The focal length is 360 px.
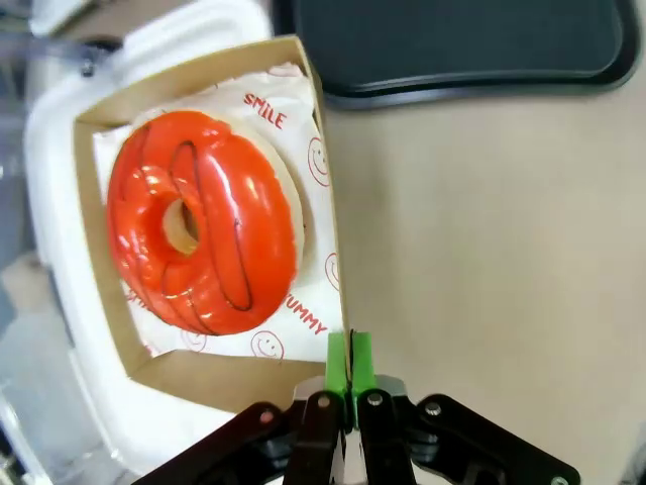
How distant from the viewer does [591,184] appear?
0.673ft

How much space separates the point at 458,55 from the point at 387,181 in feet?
0.333

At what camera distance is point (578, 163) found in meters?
0.204

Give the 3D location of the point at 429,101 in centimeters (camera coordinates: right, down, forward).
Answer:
(6.6, -10.6, 22.0)

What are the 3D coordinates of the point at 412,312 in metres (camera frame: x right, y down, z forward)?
(0.060, 0.037, 0.258)

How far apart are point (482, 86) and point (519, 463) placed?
220mm

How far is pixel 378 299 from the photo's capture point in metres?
0.262

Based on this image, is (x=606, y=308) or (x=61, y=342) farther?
(x=61, y=342)

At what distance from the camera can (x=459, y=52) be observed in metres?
0.205

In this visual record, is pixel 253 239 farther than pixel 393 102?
No

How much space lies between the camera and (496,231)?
0.758 ft

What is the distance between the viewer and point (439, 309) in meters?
0.253

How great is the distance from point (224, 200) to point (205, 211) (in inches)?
0.47

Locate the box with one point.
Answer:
(330,182)

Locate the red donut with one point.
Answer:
(204,222)

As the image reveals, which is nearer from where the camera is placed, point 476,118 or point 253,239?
point 253,239

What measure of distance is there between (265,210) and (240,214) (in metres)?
0.010

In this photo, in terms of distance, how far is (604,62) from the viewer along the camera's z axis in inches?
6.98

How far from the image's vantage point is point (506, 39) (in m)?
0.194
